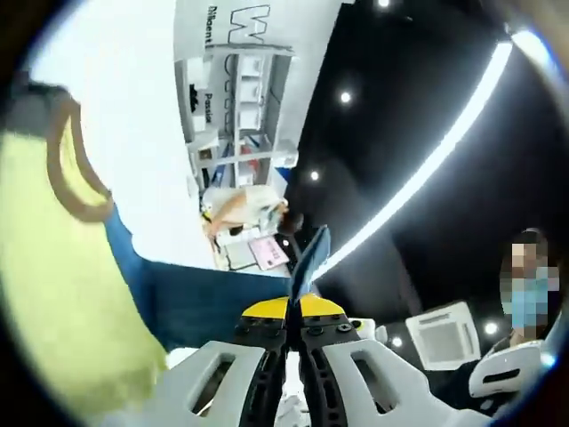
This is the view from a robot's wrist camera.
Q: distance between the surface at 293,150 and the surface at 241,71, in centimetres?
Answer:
167.6
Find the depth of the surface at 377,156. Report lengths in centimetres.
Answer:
226.5
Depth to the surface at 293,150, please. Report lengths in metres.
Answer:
2.998
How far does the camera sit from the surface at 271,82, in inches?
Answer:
85.2
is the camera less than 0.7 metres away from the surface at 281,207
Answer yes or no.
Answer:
no
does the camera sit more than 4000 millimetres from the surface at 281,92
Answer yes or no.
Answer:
no
